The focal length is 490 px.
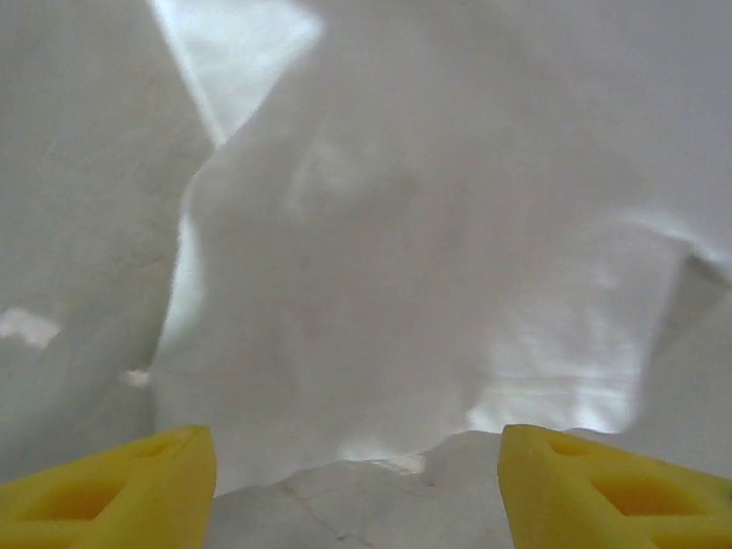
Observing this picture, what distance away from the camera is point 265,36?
0.132m

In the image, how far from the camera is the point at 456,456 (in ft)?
0.589

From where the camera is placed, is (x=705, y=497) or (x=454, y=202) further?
(x=454, y=202)

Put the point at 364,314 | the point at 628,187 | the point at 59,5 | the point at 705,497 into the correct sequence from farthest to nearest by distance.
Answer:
the point at 628,187 → the point at 364,314 → the point at 59,5 → the point at 705,497

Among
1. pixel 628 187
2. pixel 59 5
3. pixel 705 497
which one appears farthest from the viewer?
pixel 628 187

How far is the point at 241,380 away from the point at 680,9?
0.652 ft

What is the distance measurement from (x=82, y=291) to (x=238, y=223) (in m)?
0.046

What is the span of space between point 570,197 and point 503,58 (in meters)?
0.053

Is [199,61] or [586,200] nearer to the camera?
[199,61]

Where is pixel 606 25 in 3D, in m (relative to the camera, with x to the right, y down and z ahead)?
(0.082, -0.085, 0.165)

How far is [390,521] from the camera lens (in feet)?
0.579

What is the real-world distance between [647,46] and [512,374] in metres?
0.126

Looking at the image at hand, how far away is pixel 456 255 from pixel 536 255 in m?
0.031

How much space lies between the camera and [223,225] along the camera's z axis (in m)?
0.139

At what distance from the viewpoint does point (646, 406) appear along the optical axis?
0.204 m

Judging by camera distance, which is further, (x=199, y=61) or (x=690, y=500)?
(x=199, y=61)

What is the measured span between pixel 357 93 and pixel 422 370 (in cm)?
9.3

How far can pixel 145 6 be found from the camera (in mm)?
122

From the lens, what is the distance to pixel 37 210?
0.124 metres

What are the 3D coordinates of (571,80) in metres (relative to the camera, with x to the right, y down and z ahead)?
(0.070, -0.066, 0.165)

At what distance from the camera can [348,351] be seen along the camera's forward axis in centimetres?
15.8

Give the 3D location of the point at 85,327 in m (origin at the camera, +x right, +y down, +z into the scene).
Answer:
(-0.078, 0.015, 0.133)

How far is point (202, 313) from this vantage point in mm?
142
